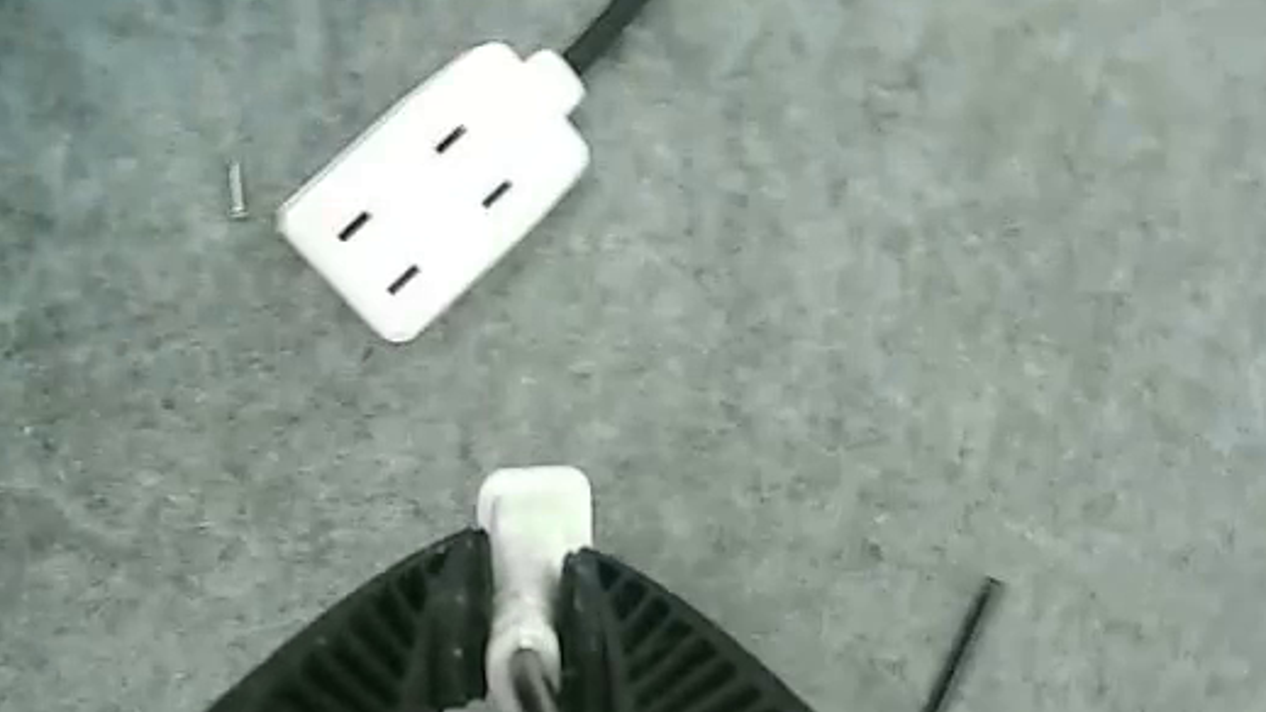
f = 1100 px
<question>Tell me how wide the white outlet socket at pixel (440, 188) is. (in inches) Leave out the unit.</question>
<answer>1.2</answer>
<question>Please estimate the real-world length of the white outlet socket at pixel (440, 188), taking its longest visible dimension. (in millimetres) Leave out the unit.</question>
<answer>59</answer>
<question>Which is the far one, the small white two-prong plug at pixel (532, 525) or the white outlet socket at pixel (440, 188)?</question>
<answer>white outlet socket</answer>
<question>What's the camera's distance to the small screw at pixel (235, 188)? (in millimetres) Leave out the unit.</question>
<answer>194</answer>
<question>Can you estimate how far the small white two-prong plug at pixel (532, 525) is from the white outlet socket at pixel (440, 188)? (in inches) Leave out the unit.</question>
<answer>2.7</answer>
